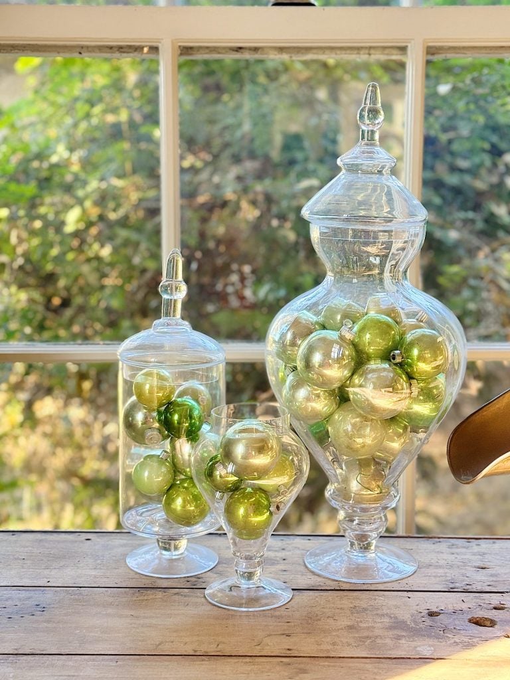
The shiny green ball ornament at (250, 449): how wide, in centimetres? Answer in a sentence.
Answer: Measured across, the shiny green ball ornament at (250, 449) comes to 5.5 cm.
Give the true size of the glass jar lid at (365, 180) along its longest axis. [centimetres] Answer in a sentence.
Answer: Measured along its longest side, the glass jar lid at (365, 180) is about 14.3 cm.
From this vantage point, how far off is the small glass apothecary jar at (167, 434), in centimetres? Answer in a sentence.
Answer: In camera coordinates, the small glass apothecary jar at (167, 434) has a depth of 129.1 cm.
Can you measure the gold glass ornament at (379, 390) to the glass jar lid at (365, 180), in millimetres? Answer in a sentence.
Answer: The vector from the gold glass ornament at (379, 390) to the glass jar lid at (365, 180) has a length of 224 mm.
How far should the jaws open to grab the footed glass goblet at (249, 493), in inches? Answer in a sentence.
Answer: The estimated width of the footed glass goblet at (249, 493) is 3.5 in.
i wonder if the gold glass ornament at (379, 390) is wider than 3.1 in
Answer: No
